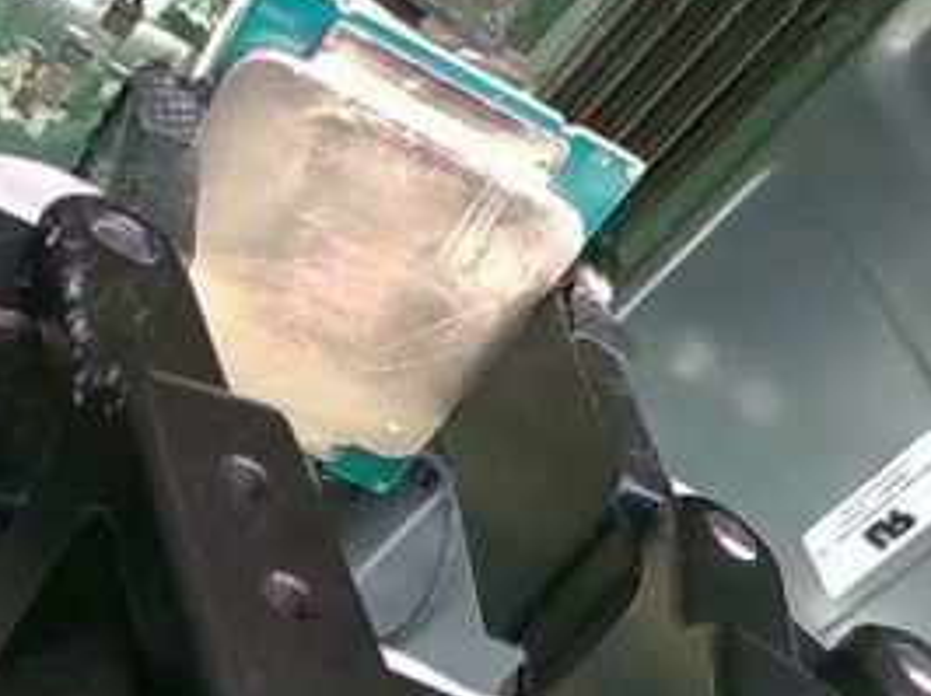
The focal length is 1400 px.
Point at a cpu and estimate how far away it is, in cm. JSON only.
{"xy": [369, 260], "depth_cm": 14.6}
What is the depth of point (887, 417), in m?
0.245
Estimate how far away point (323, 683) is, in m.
0.074
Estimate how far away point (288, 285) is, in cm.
14.8
